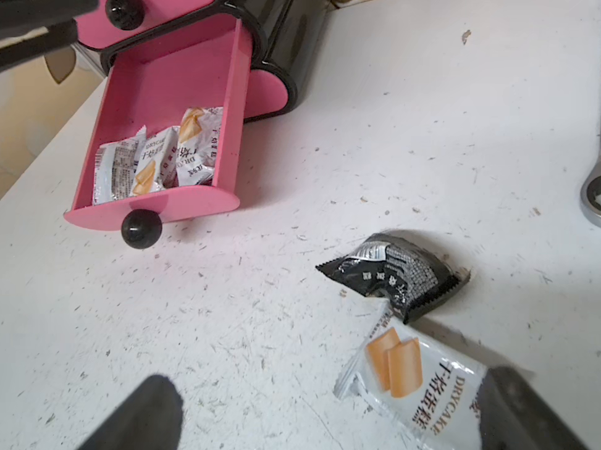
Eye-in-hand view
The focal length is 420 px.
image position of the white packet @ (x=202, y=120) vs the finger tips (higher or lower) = higher
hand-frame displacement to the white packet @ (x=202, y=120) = 10.2 cm left, then 3.7 cm down, then 26.4 cm forward
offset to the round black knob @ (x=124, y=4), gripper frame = 17.0 cm left, then 4.4 cm up, then 30.8 cm forward
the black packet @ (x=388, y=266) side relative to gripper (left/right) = right
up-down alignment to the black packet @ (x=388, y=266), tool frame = 7.0 cm down
